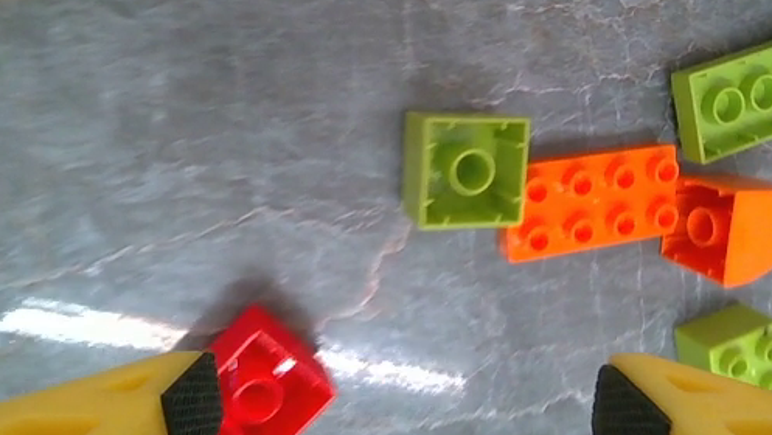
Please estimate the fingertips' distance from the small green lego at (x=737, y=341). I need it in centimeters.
17.4cm
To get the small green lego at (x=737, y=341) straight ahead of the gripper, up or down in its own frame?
Down
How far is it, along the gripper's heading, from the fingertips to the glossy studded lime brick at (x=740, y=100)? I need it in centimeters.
12.8cm
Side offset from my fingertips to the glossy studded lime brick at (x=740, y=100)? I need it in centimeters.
Right by 11.4cm
